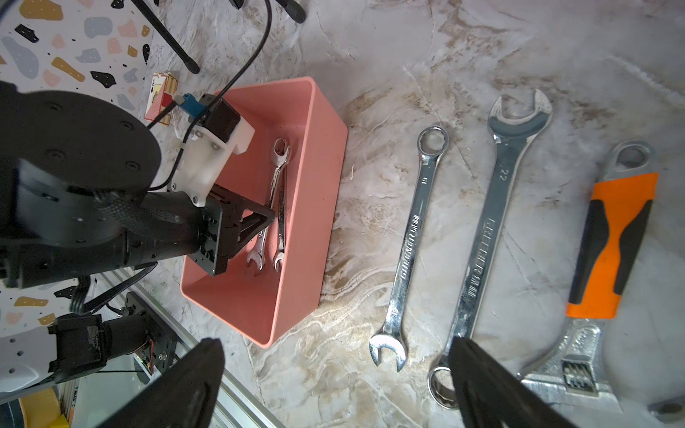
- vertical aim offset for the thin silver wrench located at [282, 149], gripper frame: up 1.4 cm
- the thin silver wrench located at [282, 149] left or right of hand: left
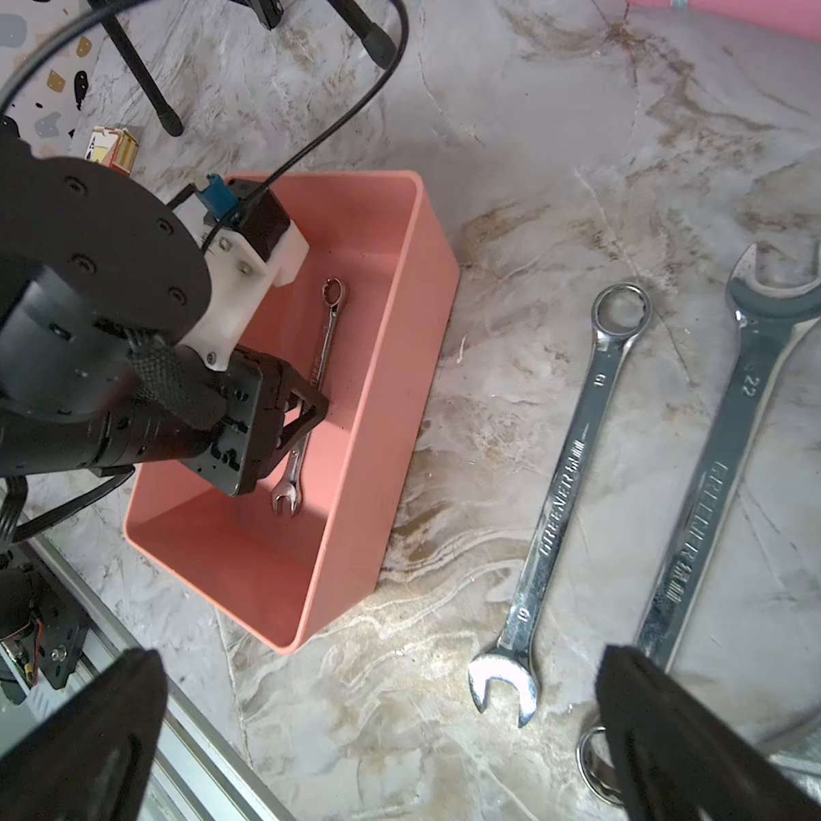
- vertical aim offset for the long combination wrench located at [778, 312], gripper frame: up 3.0 cm
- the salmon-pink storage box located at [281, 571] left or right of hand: left
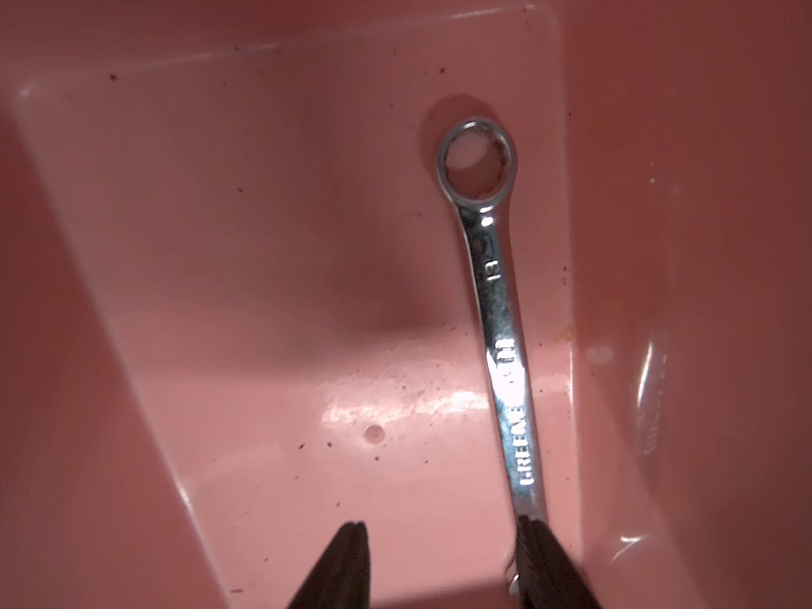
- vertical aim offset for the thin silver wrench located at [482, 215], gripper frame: up 5.8 cm
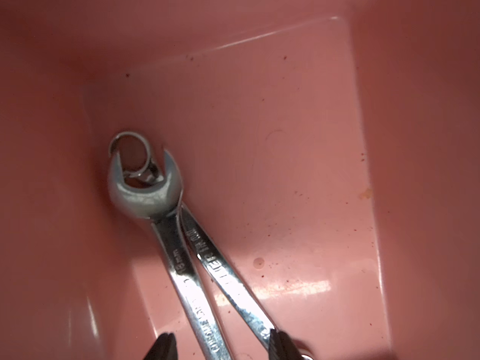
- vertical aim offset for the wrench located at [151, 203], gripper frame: up 3.0 cm
